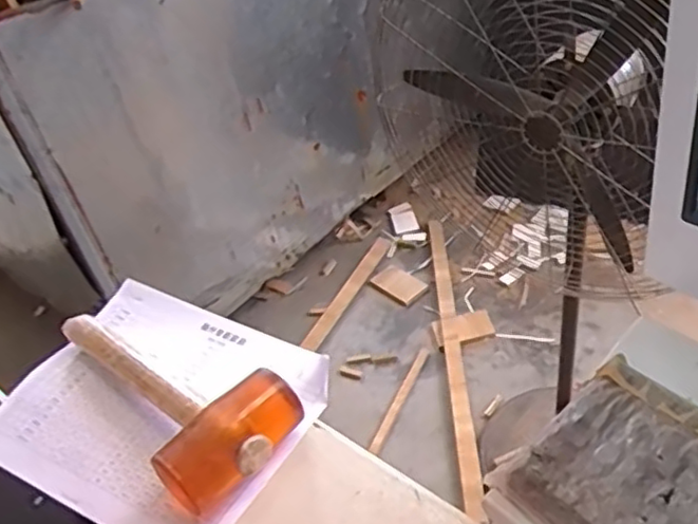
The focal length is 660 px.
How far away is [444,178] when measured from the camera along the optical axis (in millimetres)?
2688

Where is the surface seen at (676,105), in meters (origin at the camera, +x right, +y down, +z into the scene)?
(0.218, -0.104, 0.410)

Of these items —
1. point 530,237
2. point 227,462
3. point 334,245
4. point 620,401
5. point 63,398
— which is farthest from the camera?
point 334,245

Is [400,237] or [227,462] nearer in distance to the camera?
[227,462]

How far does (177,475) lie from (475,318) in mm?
1719

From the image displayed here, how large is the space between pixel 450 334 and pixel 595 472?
167.8cm

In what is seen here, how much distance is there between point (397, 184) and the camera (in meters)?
2.71

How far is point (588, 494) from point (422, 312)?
1812 mm

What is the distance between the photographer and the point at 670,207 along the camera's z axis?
46.0cm

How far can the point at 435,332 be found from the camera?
2.13 metres

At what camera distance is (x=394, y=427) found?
191.1 cm

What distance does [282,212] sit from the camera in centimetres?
227.3

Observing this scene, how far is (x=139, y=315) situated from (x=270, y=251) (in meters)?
1.57

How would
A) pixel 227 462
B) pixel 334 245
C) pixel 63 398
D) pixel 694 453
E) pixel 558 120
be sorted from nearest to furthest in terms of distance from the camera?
pixel 694 453 < pixel 227 462 < pixel 63 398 < pixel 558 120 < pixel 334 245

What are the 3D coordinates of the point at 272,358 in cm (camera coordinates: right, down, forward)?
(-7.0, 9.3, 67.3)

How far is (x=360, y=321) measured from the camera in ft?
7.52

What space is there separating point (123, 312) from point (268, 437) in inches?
11.81

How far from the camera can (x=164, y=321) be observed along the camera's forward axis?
29.96 inches

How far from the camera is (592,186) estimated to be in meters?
0.98

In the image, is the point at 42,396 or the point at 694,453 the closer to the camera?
the point at 694,453

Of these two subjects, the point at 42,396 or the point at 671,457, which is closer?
the point at 671,457

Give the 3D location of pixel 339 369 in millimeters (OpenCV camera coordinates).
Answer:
(-20, 329, 2100)

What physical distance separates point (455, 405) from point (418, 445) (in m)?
0.16
